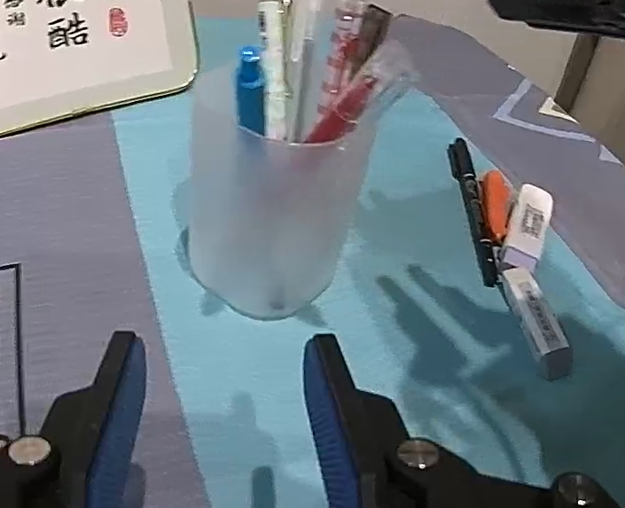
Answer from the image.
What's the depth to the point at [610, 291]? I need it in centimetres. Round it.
30 cm or so.
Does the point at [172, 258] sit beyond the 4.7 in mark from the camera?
yes
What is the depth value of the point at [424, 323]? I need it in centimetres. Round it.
26 cm or so.
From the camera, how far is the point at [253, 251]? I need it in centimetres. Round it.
Depth: 22 cm.
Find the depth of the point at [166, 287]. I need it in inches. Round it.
10 in from the camera.
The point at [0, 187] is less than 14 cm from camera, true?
no
